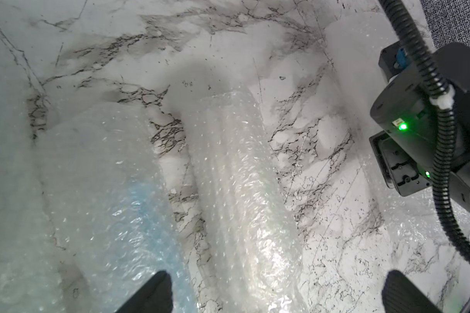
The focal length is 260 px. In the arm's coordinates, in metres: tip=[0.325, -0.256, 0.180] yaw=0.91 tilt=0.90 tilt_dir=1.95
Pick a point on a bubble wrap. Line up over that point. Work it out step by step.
Bubble wrap: pixel (251, 227)
Going straight down, the gripper lands at: (185, 246)
Gap right in the image ≈ 0.043 m
Gap up in the image ≈ 0.013 m
Image right, in the arm's axes = (cos(yaw), sin(yaw)) = (cos(0.91), sin(0.91)) = (0.614, 0.790)
Image up, in the arm's axes = (-sin(yaw), cos(yaw)) = (-0.790, 0.614)
Move = gap right × image right + gap up × image up = 0.043 × (0.614, 0.790) + 0.013 × (-0.790, 0.614) = (0.016, 0.042) m
Target = tip + move = (0.325, -0.256) + (0.016, 0.042) = (0.341, -0.214) m
Length of the move = √(0.016² + 0.042²) = 0.045 m
Lined up already (within 0.02 m)? 0.045 ≥ 0.02, so no
